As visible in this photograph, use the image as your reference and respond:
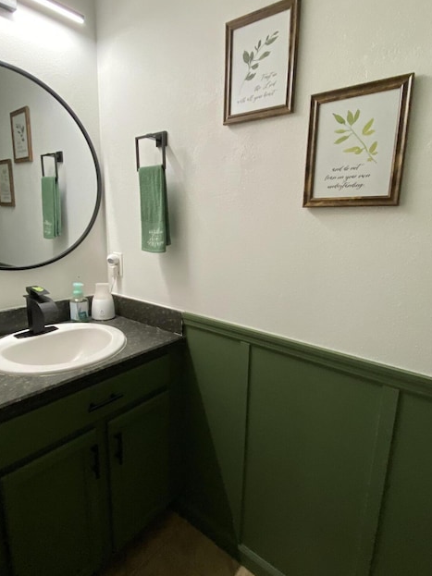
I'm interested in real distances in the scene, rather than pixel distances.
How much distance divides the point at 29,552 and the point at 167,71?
5.52 ft

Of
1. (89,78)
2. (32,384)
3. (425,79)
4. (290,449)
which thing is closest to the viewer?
(425,79)

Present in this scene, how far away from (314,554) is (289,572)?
0.17m

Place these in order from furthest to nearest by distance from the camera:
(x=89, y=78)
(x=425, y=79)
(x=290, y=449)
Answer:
(x=89, y=78) > (x=290, y=449) > (x=425, y=79)

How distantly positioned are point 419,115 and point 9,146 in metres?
1.43

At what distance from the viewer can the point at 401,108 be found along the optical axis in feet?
2.59

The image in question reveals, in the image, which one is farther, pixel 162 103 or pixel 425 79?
pixel 162 103

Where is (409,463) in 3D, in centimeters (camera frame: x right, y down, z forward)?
(54, 49, 90)

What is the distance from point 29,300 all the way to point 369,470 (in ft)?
4.50

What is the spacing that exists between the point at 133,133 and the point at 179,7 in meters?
0.47

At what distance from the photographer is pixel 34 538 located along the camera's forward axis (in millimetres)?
970

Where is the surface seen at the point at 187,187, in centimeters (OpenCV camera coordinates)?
(-11, -39, 124)

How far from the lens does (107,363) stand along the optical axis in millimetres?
1078

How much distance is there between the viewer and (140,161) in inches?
54.2

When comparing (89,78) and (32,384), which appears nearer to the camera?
(32,384)

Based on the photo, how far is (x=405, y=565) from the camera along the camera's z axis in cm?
94

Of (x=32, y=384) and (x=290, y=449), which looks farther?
(x=290, y=449)

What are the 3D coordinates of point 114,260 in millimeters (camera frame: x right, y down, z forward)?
(-499, -137, 1569)

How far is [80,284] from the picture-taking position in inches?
58.6

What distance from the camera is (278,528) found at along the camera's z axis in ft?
3.95

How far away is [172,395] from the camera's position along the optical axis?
1.36 meters

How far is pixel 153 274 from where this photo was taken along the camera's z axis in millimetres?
1433

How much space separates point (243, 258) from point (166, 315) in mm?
473
